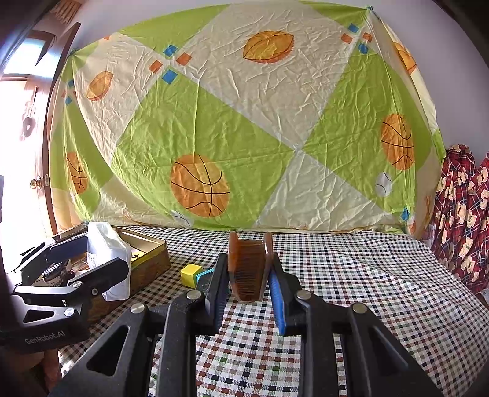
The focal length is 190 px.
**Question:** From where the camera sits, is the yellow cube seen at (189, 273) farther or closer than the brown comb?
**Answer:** farther

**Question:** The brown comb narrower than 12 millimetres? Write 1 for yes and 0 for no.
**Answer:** 0

